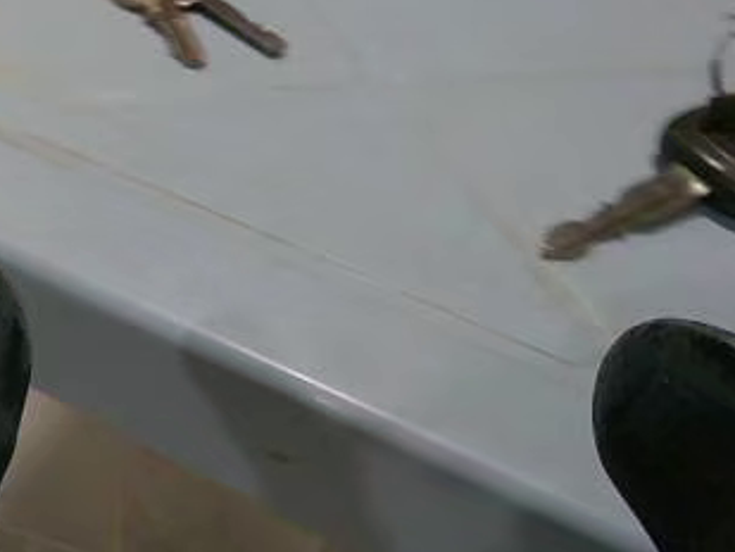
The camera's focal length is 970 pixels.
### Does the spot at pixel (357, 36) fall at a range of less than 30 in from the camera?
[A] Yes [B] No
A

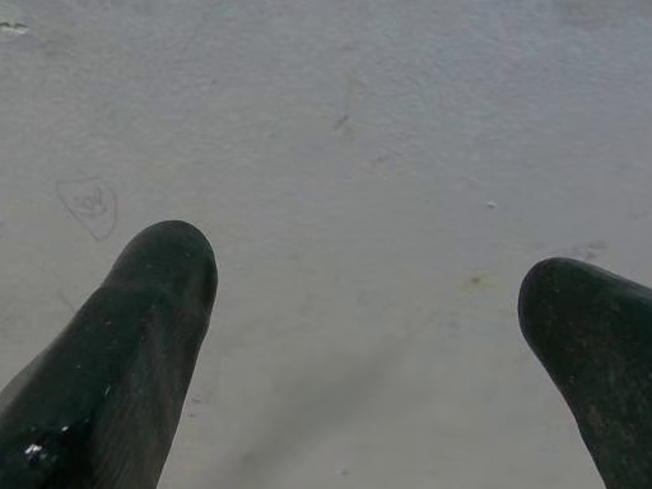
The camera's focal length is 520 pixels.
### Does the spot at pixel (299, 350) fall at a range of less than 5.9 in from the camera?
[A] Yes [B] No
B

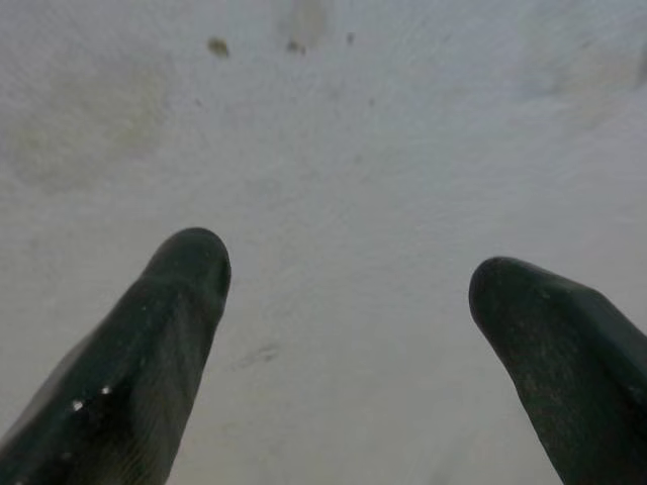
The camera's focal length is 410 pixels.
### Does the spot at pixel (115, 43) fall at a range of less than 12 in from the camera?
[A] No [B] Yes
B

